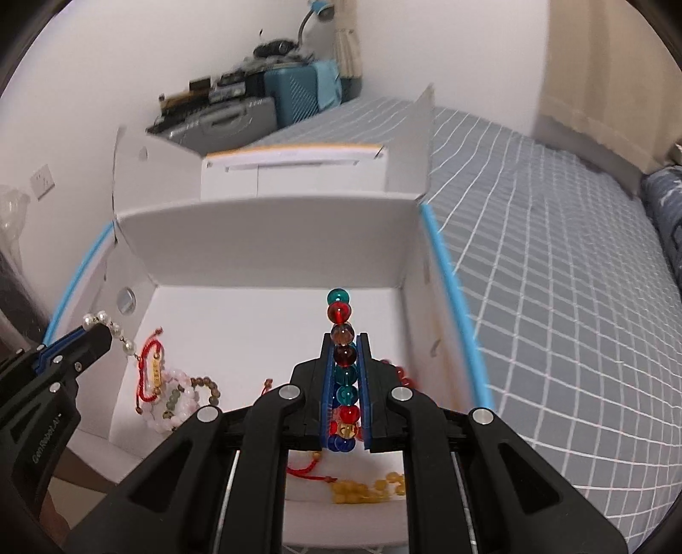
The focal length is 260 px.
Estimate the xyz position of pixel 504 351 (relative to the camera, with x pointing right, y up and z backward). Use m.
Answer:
(0.168, -0.080, -0.239)

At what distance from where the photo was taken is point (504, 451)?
0.156ft

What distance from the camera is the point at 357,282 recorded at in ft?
0.947

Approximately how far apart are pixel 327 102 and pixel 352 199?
3.439 ft

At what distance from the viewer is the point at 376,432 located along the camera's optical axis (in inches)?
2.41

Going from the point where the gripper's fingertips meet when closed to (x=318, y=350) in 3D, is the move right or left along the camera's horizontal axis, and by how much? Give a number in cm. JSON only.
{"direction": "left", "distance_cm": 3.0}

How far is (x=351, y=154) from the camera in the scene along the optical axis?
418 mm

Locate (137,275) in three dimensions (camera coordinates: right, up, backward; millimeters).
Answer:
(-267, 3, -252)

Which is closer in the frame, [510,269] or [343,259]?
[343,259]

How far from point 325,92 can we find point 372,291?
1.049 metres

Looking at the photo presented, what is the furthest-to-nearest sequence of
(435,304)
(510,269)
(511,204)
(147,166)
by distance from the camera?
(511,204)
(510,269)
(147,166)
(435,304)

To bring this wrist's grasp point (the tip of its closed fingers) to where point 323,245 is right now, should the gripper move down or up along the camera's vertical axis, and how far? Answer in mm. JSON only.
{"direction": "up", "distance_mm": 67}

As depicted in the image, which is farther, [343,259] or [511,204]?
[511,204]

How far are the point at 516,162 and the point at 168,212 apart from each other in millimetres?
927

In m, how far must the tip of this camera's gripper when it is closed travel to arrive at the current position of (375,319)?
0.144

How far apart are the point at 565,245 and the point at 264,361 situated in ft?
1.848

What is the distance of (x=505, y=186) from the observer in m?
0.555

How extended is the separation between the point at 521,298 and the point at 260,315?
0.328 metres

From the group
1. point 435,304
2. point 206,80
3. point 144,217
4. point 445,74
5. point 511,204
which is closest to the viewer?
point 435,304

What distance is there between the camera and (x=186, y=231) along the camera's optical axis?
23.1 centimetres

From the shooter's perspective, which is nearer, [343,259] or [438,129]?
[343,259]

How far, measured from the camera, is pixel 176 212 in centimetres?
21.3

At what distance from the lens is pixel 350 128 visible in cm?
79.9

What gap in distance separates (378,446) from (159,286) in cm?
35.4

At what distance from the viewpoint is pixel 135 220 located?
21.2 centimetres

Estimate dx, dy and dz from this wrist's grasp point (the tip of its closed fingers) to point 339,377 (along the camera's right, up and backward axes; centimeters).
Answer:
(-0.5, -0.6, 2.4)

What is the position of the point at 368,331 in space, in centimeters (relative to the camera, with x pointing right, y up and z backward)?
(2.0, -5.4, -26.1)
